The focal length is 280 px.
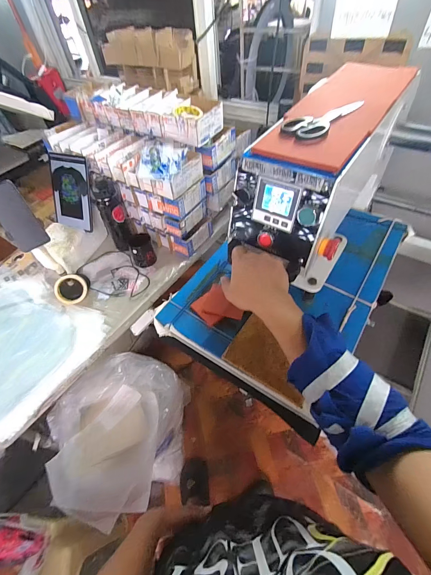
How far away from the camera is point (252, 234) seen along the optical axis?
0.486m

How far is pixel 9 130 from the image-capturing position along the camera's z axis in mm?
2091

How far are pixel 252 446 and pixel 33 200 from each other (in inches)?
66.58

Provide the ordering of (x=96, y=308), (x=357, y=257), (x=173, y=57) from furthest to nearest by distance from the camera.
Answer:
(x=173, y=57), (x=96, y=308), (x=357, y=257)

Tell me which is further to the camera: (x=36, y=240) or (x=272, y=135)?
(x=36, y=240)

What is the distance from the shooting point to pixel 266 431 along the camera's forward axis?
1.334 metres

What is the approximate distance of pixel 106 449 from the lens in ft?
3.392

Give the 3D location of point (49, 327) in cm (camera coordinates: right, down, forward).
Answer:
(-52.4, 12.6, 87.8)

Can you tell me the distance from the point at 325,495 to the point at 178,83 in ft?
5.863

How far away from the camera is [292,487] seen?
1224 millimetres

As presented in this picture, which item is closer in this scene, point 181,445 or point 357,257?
point 357,257

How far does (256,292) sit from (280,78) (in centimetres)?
156.4

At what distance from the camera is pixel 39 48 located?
61.22 inches

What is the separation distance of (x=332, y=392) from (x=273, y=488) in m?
1.195

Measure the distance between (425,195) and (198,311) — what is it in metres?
1.116

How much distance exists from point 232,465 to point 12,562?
82.8 cm

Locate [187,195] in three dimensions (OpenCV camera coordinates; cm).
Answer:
(-8.8, -29.2, 88.7)

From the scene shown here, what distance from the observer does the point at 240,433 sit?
1361 millimetres

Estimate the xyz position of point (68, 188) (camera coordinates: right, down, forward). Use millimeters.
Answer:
(-531, -357, 1003)

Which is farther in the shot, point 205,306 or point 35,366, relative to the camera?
point 35,366

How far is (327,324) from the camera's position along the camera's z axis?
1.235 ft

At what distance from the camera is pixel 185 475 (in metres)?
1.264

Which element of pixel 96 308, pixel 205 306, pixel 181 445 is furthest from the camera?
pixel 181 445
